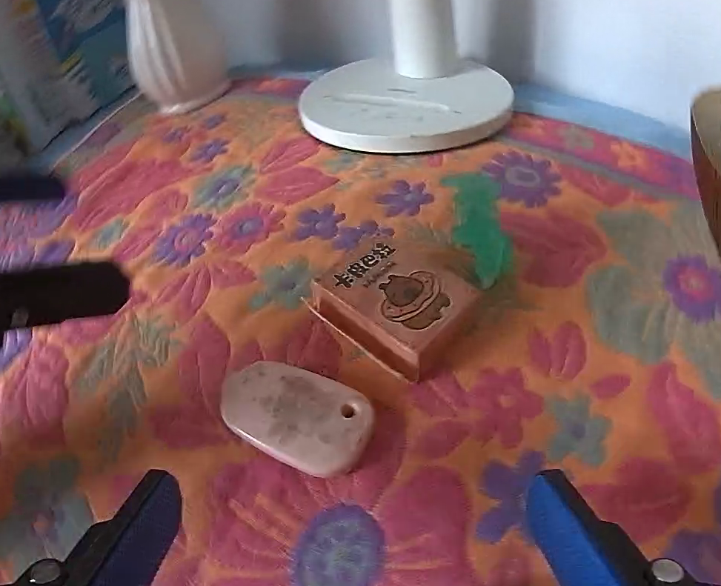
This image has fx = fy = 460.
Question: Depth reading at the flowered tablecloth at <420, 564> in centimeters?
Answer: About 12 cm.

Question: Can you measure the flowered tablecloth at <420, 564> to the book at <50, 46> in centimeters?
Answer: They're about 60 cm apart.

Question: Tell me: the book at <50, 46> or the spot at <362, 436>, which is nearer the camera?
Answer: That would be the spot at <362, 436>.

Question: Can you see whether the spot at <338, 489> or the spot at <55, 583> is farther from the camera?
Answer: The farther one is the spot at <338, 489>.

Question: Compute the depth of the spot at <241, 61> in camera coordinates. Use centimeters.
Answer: About 49 cm.

